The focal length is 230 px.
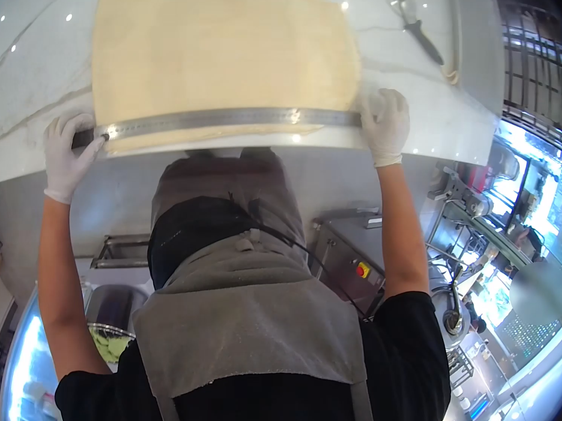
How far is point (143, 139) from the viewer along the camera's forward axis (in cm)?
31.3

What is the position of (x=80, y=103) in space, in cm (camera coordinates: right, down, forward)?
(-32.3, -17.9, 23.6)

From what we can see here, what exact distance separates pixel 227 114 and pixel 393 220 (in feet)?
1.11

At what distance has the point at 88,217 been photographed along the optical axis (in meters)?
1.06

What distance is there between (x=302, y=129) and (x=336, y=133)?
2.77 inches

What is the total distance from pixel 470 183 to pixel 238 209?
229.7 cm

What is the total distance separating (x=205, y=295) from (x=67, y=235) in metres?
0.27

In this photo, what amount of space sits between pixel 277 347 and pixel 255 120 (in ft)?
1.06

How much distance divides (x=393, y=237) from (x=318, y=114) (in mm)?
256

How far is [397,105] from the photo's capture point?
34.2 cm

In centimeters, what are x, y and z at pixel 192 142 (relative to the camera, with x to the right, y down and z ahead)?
(-14.4, -11.3, 34.7)

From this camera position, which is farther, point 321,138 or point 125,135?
point 321,138

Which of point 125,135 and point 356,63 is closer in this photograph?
point 125,135

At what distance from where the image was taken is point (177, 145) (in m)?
0.34

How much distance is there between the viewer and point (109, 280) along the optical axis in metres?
0.91

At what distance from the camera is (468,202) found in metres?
1.62

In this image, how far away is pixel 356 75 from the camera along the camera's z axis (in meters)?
0.36

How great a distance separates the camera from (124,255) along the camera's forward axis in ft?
4.28

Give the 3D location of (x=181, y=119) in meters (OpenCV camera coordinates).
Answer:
(-0.154, -0.145, 0.319)

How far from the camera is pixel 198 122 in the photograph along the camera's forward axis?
1.084 ft
